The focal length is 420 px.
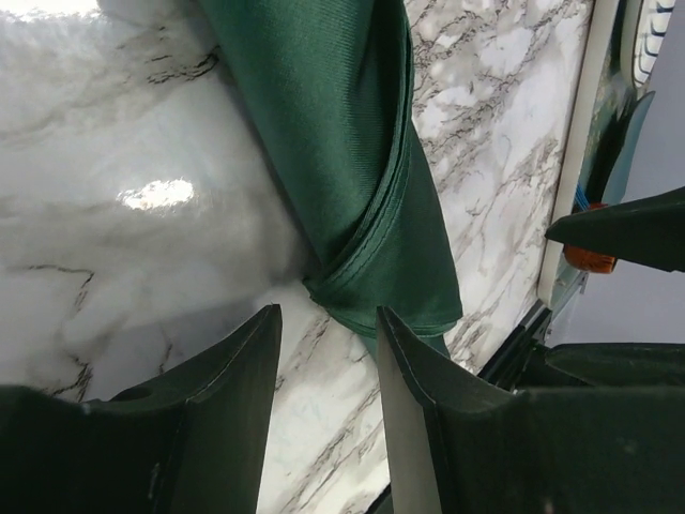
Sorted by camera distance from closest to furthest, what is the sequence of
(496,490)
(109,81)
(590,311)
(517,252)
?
(496,490) → (109,81) → (517,252) → (590,311)

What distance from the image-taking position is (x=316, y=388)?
20.2cm

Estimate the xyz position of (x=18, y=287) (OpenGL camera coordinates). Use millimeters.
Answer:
(-75, -6, -95)

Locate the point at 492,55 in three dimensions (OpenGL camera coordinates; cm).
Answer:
(8.5, 11.9, -23.9)

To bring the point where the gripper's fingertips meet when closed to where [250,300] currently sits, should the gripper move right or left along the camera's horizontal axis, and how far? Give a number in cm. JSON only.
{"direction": "left", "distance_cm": 2.8}

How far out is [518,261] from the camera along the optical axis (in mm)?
408

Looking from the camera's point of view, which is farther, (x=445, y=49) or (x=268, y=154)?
(x=445, y=49)

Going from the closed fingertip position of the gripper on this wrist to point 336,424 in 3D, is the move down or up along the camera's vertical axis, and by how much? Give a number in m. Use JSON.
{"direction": "down", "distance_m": 0.070}

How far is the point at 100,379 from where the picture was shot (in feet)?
0.383

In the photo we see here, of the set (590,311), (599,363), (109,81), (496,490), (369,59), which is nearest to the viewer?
(496,490)

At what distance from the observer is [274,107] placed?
0.112m

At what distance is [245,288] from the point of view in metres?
0.149

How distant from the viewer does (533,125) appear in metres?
0.327

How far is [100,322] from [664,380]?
18.0 centimetres

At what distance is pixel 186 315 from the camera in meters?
0.133

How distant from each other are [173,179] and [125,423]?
0.279 ft

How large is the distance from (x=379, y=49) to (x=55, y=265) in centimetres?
10.4

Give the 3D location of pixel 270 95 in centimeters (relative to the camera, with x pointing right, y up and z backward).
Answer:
(-2.0, 4.4, -11.0)

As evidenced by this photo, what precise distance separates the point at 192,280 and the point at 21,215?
0.158 ft

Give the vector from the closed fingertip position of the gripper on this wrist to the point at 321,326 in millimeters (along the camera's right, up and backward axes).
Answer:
(-4, -10, -41)

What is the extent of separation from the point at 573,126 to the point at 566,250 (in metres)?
0.153

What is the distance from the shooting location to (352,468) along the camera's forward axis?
0.855 feet

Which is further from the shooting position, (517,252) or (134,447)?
(517,252)

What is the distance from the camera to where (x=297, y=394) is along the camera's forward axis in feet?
0.630

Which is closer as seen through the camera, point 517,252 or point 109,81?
point 109,81

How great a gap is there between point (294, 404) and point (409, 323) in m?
0.065

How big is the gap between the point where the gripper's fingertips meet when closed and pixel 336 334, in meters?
0.054
